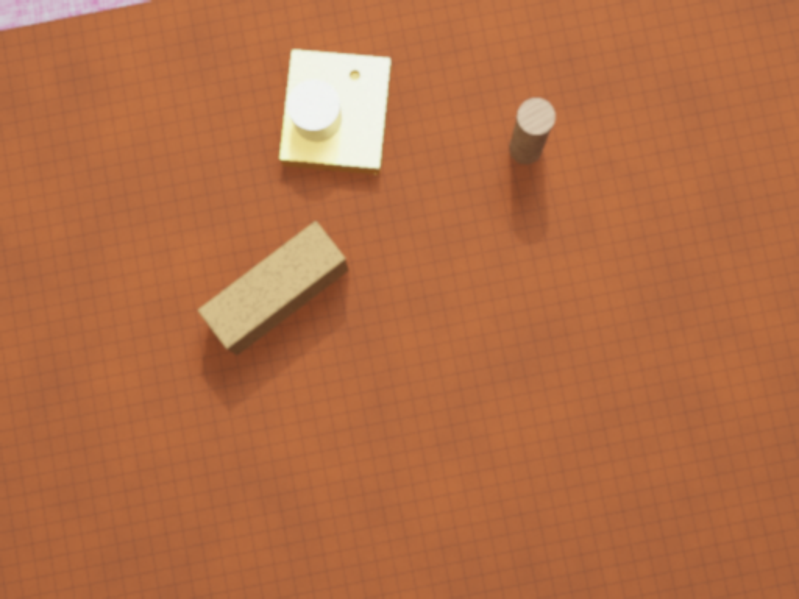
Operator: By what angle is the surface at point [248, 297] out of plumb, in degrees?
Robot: 90 degrees
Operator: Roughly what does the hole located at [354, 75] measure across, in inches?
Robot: 0.4 in
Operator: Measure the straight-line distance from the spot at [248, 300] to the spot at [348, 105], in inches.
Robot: 7.2 in
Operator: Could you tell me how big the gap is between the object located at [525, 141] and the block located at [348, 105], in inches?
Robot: 4.1 in
